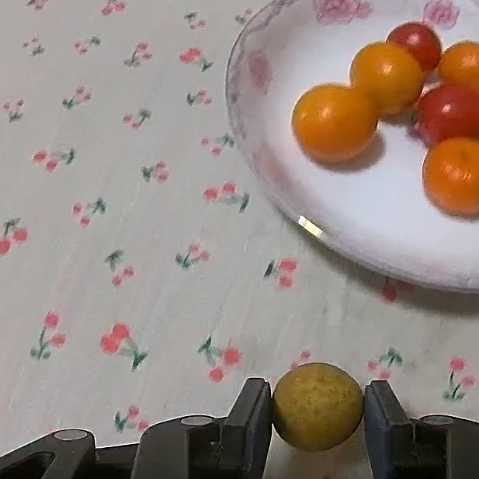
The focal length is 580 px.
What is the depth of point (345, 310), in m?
0.230
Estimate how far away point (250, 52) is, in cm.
24.8
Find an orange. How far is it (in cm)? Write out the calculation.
Position in the image: (333, 117)
Edges: (292, 123), (376, 123)
Span in pixels = 376 − 292 = 84 px
True span ≈ 3.6 cm
Depth = focal length × true span / span in pixels = 580 × 3.6 / 84 = 24.9 cm
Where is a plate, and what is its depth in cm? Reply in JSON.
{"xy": [368, 209], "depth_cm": 24.5}
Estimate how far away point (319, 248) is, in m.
0.240
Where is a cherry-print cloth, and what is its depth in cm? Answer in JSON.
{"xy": [44, 240], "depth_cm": 22.1}
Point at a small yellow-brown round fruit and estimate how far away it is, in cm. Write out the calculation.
Position in the image: (316, 401)
Edges: (317, 362), (317, 451)
Span in pixels = 451 − 362 = 89 px
True span ≈ 2.3 cm
Depth = focal length × true span / span in pixels = 580 × 2.3 / 89 = 15.0 cm
